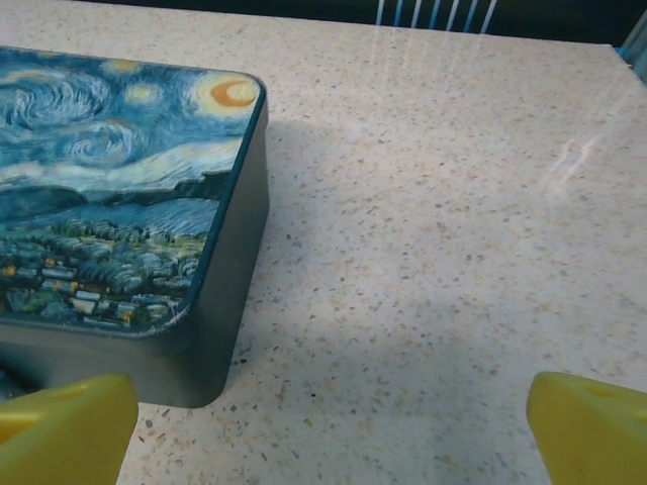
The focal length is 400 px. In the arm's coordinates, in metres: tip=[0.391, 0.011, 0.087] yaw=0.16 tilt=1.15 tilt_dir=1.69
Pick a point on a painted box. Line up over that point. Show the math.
Painted box: pixel (133, 172)
Where the gripper would land: (315, 462)
Error right in the image ≈ -0.067 m
Error up in the image ≈ 0.074 m
Image right, in the arm's axes = (cos(yaw), sin(yaw)) = (cos(0.16), sin(0.16)) = (0.987, 0.159)
Image up, in the arm's axes = (-sin(yaw), cos(yaw)) = (-0.159, 0.987)
Move = error right · image right + error up · image up = -0.067 · (0.987, 0.159) + 0.074 · (-0.159, 0.987) = (-0.078, 0.062) m
Goal = tip + move = (0.391, 0.011) + (-0.078, 0.062) = (0.313, 0.073) m
Distance to move = √((-0.078)² + 0.062²) = 0.100 m
Already lined up (within 0.02 m)? 0.100 ≥ 0.02, so no
